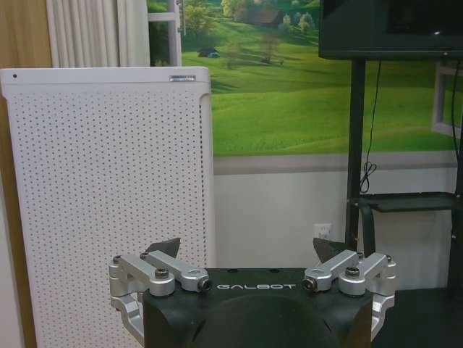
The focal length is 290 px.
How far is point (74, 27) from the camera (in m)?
1.09
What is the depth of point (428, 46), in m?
1.04
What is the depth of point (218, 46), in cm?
126.2
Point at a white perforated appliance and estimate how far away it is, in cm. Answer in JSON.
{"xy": [113, 148], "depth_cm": 79.3}
